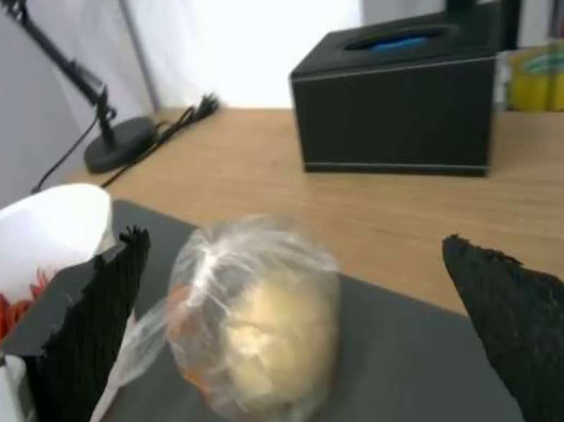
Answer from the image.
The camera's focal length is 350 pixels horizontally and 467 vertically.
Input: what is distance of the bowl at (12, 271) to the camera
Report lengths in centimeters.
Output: 37.0
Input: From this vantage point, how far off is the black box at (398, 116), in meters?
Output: 0.346
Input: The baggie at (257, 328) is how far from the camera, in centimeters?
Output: 21.4
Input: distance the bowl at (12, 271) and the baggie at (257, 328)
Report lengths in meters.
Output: 0.308
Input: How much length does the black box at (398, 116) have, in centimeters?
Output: 19.4
